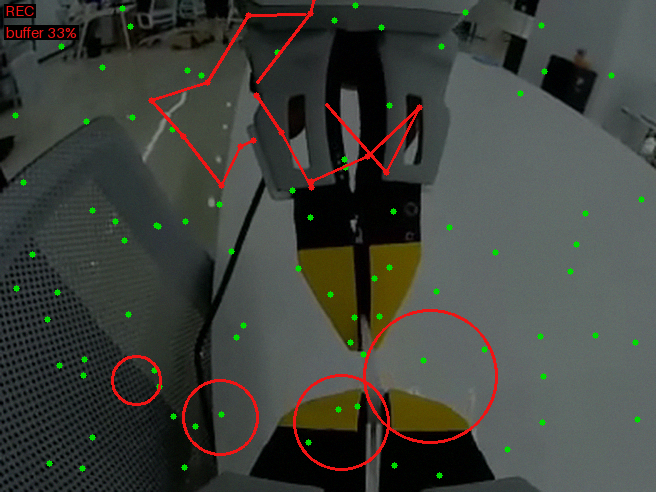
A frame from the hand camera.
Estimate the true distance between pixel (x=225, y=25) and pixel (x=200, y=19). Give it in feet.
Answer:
1.3
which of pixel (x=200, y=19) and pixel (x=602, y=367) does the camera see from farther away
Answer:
pixel (x=200, y=19)
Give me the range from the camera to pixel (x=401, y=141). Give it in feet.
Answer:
0.4
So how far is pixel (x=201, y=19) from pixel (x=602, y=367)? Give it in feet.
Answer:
17.5
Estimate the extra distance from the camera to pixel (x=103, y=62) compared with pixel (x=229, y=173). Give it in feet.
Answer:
10.6
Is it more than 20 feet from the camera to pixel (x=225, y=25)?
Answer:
No
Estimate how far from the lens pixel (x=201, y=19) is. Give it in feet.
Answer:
13.0
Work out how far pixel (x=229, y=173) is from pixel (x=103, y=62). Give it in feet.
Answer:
16.4
